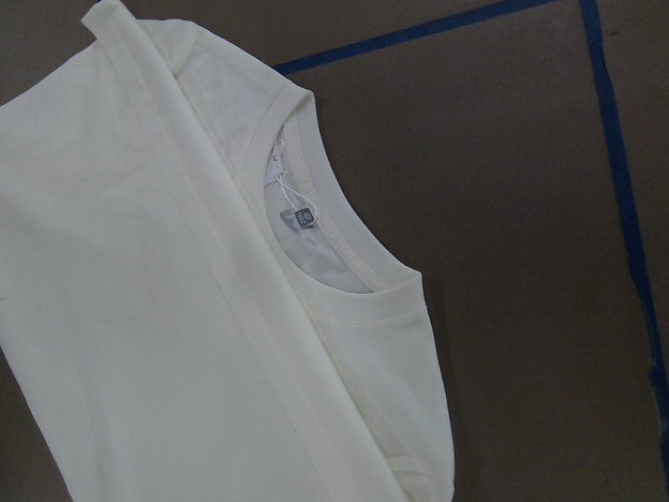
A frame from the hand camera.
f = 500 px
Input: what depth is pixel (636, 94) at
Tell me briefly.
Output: 12.4 inches from the camera.
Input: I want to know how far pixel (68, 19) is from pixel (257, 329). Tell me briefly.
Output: About 13.9 inches.
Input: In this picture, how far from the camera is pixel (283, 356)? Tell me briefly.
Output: Maybe 14.2 inches.
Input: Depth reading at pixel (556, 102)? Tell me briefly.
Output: 12.9 inches or so.
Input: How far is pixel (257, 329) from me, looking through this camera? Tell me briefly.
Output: Roughly 14.5 inches.
